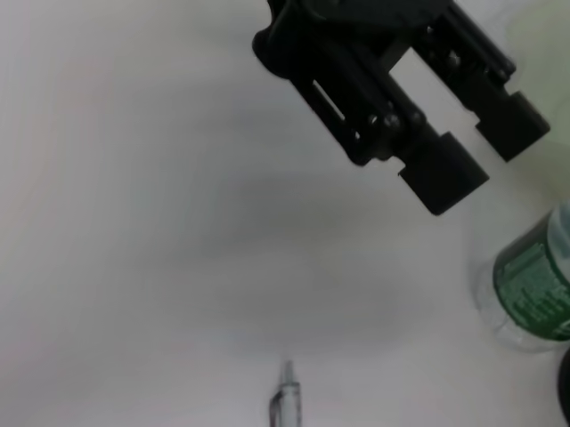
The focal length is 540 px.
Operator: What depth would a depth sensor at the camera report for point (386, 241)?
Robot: 32.2 centimetres
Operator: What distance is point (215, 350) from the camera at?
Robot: 27.9 centimetres
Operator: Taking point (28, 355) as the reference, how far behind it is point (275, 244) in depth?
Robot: 4.6 centimetres
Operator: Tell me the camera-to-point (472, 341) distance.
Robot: 30.2 centimetres
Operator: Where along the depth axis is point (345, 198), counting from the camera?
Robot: 33.2 centimetres
